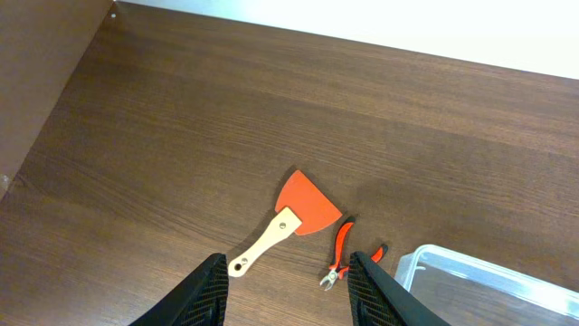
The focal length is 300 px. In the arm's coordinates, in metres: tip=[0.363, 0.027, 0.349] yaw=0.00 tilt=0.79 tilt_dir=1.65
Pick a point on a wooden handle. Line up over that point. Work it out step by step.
Wooden handle: at (284, 225)
Going straight down, the gripper lands at: (306, 266)
Error right in the image ≈ -0.033 m
Error up in the image ≈ 0.060 m
Image right, in the arm's axes = (cos(yaw), sin(yaw)) = (cos(0.00), sin(0.00)) = (1.000, 0.000)
Image up, in the arm's axes = (-sin(yaw), cos(yaw)) = (0.000, 1.000)
Move = error right × image right + error up × image up = -0.033 × (1.000, 0.000) + 0.060 × (0.000, 1.000) = (-0.033, 0.060) m
New position = tip + move = (0.363, 0.027) + (-0.033, 0.060) = (0.330, 0.087) m
Distance to move = √((-0.033)² + 0.060²) = 0.068 m
Lined up before the move (within 0.02 m)? 0.068 ≥ 0.02, so no
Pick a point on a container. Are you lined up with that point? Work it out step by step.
Container: at (477, 293)
Going straight down, the gripper lands at: (306, 266)
Error right in the image ≈ 0.241 m
Error up in the image ≈ -0.034 m
Image right, in the arm's axes = (cos(yaw), sin(yaw)) = (cos(0.00), sin(0.00)) = (1.000, 0.000)
Image up, in the arm's axes = (-sin(yaw), cos(yaw)) = (0.000, 1.000)
Move = error right × image right + error up × image up = 0.241 × (1.000, 0.000) + (-0.034) × (0.000, 1.000) = (0.241, -0.034) m
New position = tip + move = (0.363, 0.027) + (0.241, -0.034) = (0.604, -0.007) m
Distance to move = √(0.241² + (-0.034)²) = 0.243 m
Lined up (within 0.02 m)? 0.243 ≥ 0.02, so no
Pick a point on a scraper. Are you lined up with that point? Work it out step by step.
Scraper: at (306, 211)
Going straight down, the gripper lands at: (306, 266)
Error right in the image ≈ 0.000 m
Error up in the image ≈ 0.081 m
Image right, in the arm's axes = (cos(yaw), sin(yaw)) = (cos(0.00), sin(0.00)) = (1.000, 0.000)
Image up, in the arm's axes = (-sin(yaw), cos(yaw)) = (0.000, 1.000)
Move = error right × image right + error up × image up = 0.000 × (1.000, 0.000) + 0.081 × (0.000, 1.000) = (0.000, 0.081) m
New position = tip + move = (0.363, 0.027) + (0.000, 0.081) = (0.363, 0.108) m
Distance to move = √(0.000² + 0.081²) = 0.081 m
Lined up (within 0.02 m)? 0.081 ≥ 0.02, so no
